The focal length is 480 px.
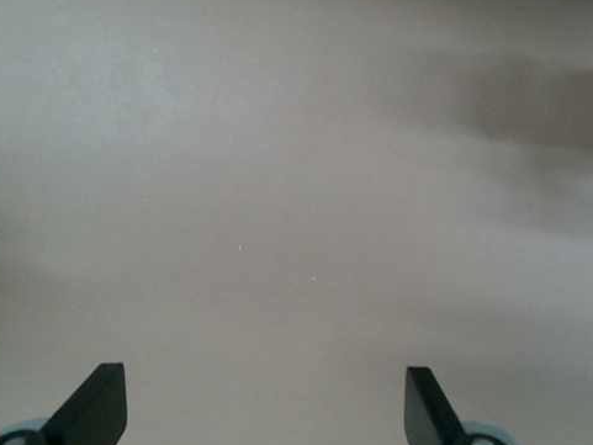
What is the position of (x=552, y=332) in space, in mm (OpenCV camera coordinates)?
(315, 135, 584)

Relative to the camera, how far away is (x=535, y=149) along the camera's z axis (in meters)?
0.56

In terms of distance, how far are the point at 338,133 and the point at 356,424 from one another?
36.5 cm

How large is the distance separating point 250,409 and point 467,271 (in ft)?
1.06

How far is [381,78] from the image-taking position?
564 millimetres

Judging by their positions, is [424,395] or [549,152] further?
[549,152]

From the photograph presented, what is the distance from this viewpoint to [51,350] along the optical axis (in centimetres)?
62.0

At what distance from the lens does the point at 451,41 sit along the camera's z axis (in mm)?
555

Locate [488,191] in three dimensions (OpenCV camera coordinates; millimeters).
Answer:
(232, -37, 571)

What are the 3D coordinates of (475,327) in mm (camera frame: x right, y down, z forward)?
(220, 129, 589)

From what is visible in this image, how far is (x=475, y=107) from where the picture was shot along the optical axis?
0.56 meters

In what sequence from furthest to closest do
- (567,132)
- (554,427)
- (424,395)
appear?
1. (554,427)
2. (567,132)
3. (424,395)

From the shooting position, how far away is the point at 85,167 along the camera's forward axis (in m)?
0.59

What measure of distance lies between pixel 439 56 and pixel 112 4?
0.40 m

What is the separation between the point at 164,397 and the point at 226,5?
495mm

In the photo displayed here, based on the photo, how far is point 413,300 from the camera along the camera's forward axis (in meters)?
0.59

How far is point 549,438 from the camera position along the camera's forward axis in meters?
0.60

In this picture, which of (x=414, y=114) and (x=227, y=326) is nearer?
(x=414, y=114)

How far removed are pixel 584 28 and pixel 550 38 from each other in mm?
41

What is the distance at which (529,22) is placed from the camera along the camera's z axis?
548 millimetres

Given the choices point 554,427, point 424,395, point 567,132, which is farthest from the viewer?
point 554,427

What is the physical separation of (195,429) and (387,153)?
1.398 feet
